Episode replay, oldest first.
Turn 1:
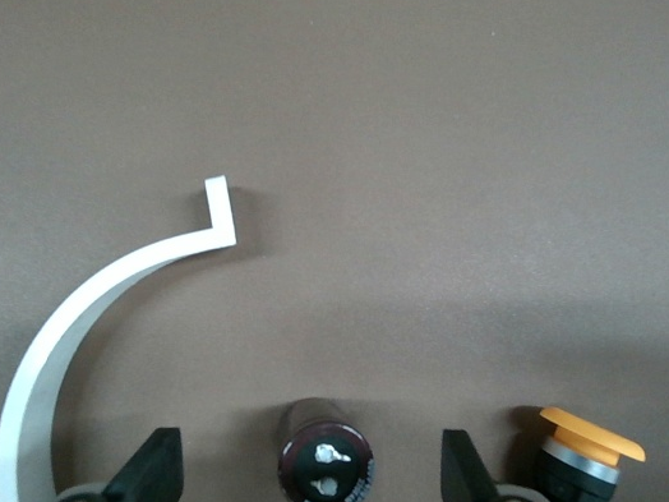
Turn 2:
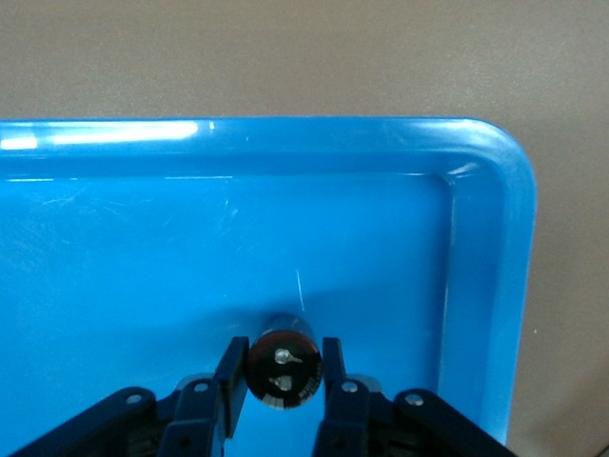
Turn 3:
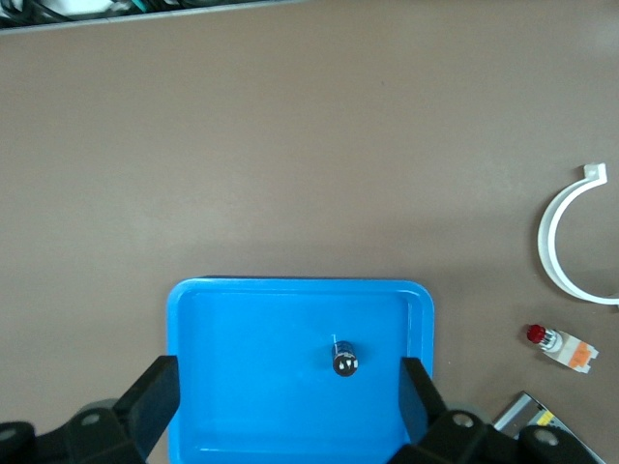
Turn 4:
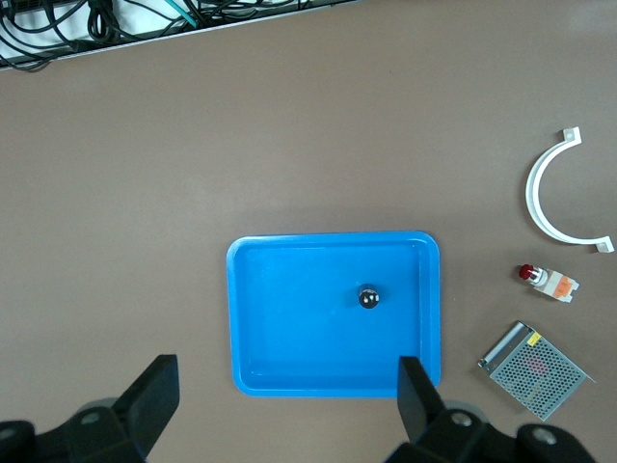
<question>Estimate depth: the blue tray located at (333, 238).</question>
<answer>59.5 centimetres</answer>
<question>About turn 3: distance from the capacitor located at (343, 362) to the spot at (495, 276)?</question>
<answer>23.0 centimetres</answer>
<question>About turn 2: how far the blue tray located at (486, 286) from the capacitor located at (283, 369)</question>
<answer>10.3 centimetres</answer>
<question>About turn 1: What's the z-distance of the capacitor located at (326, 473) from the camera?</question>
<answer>14.5 centimetres</answer>
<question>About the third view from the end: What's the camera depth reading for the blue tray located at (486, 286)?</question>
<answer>17.3 centimetres</answer>
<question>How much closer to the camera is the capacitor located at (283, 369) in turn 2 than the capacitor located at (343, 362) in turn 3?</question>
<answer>30.6 centimetres</answer>
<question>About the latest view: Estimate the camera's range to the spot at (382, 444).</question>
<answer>63.0 centimetres</answer>
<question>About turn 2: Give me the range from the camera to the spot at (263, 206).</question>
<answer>17.9 centimetres</answer>
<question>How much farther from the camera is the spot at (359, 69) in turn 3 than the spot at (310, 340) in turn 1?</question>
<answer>29.0 centimetres</answer>
